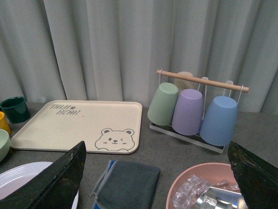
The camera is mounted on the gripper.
lens-to-point at [245, 130] distance ... 56.8 cm.
the point at [134, 64] distance from viewpoint ... 62.1 cm.
farther object (the pink bowl @ [178, 185] | the point at [177, 149]) ... The point at [177, 149].
nearer to lens (the point at [169, 51] / the point at [28, 92]) ... The point at [169, 51].
depth reading for the point at [157, 167] ... 44.0 cm.
the point at [201, 137] range from camera ... 45.7 cm.
